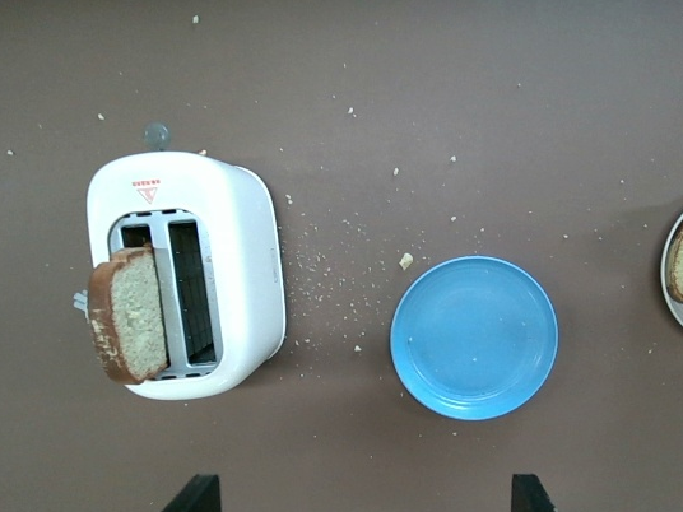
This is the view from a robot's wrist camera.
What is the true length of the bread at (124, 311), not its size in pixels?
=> 10.5 centimeters
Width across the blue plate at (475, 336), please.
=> 19.8 centimeters
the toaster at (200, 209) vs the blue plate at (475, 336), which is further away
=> the blue plate
